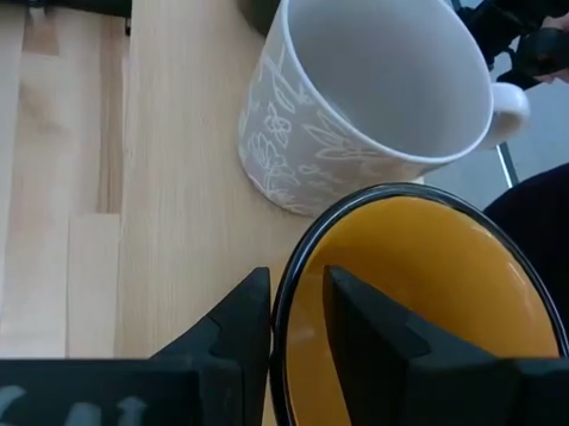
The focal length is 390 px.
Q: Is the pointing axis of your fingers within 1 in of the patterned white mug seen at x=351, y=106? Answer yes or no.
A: No
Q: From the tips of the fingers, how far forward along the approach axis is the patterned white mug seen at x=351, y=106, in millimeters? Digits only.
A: 125
